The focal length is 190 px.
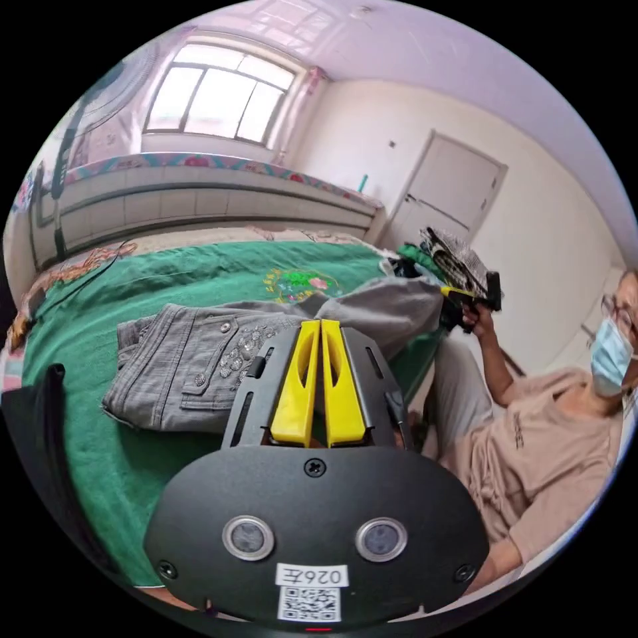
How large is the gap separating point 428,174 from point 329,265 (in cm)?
321.4

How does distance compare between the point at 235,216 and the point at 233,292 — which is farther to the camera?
the point at 235,216

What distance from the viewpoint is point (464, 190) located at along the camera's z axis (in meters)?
2.060

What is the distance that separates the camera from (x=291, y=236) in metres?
1.196

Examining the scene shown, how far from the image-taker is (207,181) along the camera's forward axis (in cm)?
105.1

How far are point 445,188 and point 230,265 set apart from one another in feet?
11.827

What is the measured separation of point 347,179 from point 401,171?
44.12 inches

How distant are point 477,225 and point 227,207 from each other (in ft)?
11.684

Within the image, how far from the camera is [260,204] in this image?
157.9 centimetres

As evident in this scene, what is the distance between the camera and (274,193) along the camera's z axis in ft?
5.210

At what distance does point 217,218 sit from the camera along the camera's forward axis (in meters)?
1.360

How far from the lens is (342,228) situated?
2.846 metres

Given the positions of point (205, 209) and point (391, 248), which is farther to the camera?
point (391, 248)

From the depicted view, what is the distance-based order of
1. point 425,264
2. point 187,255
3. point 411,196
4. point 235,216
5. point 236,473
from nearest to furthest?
point 236,473, point 187,255, point 425,264, point 235,216, point 411,196

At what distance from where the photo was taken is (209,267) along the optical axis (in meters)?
0.636

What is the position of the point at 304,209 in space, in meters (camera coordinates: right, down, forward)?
(-0.207, -1.397, 2.015)

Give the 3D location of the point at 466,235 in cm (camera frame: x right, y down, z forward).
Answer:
(242.2, -148.0, 234.8)

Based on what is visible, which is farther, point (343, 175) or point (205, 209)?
point (343, 175)

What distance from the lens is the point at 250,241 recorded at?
885 millimetres

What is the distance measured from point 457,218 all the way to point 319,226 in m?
2.342

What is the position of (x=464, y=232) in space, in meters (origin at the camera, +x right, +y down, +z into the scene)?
(2.393, -1.538, 2.351)

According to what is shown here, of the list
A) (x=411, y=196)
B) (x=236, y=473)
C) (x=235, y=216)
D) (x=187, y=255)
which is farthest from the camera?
(x=411, y=196)

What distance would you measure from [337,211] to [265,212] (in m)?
1.218
